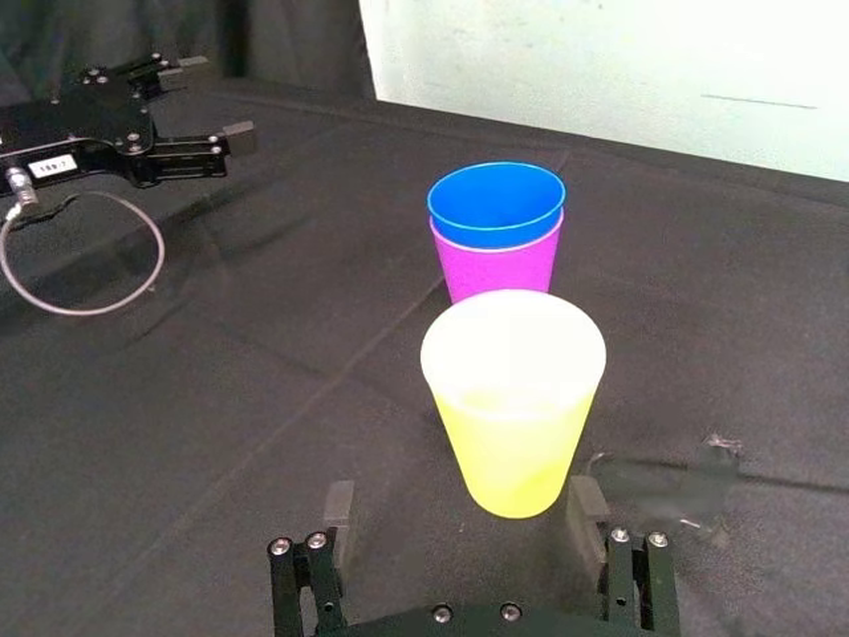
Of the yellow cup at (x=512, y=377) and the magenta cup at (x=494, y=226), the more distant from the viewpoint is the magenta cup.
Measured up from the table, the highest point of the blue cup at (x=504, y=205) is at 0.092 m.
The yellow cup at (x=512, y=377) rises 0.083 m from the table.
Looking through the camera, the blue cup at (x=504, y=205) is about 0.276 m away.
